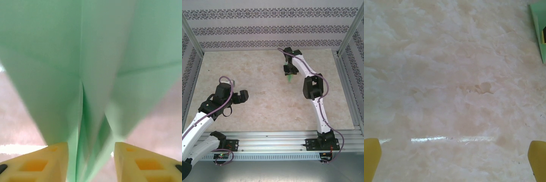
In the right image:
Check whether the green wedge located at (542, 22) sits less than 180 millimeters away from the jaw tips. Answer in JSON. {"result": false}
